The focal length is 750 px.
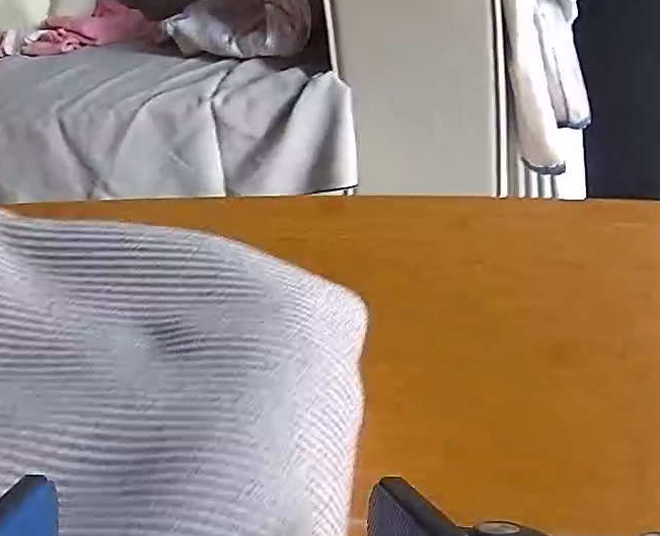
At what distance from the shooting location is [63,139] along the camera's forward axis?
1181mm

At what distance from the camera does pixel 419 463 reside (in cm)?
26.5

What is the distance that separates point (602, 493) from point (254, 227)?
0.274 m

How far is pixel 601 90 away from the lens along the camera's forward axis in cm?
146.3

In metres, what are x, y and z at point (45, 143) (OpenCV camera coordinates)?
(-0.469, -0.214, 1.192)

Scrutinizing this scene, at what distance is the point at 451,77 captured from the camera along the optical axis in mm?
1029

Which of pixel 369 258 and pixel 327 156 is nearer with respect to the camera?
pixel 369 258

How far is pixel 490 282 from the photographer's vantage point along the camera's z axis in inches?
14.76

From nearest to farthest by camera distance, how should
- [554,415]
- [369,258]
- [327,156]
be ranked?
[554,415]
[369,258]
[327,156]

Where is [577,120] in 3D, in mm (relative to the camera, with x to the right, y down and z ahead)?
(460, -272, 1329)

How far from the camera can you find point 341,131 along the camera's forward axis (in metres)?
1.070

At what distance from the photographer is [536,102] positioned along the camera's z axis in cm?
113.7

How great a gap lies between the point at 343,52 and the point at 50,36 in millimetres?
797

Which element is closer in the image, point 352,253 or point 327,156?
point 352,253

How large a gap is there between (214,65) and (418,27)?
0.356 m

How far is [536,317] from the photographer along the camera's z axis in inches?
13.49

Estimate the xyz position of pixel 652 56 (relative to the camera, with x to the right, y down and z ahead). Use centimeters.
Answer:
(67.9, -43.8, 143.3)

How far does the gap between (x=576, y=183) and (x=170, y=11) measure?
2.988ft

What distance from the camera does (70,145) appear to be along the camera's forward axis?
3.883ft

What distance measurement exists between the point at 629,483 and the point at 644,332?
9.9 cm

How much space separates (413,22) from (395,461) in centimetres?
84.5

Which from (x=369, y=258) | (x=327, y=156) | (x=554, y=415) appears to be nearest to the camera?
(x=554, y=415)
